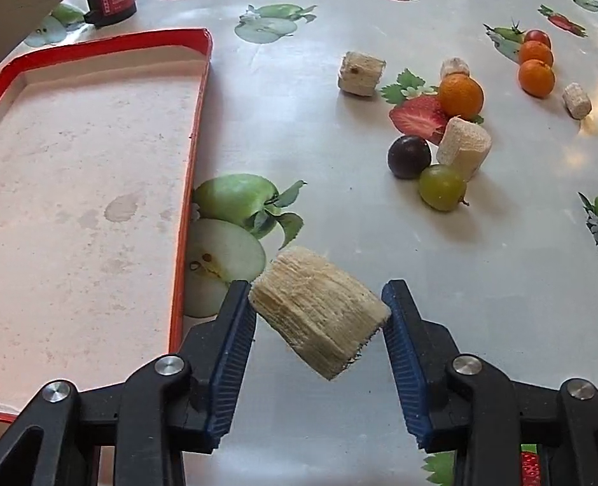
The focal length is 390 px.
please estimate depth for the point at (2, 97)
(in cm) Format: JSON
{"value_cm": 26}
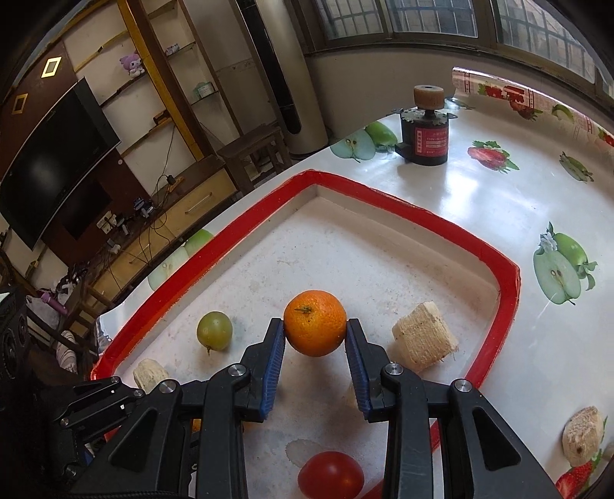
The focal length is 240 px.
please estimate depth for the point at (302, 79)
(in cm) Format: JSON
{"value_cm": 137}
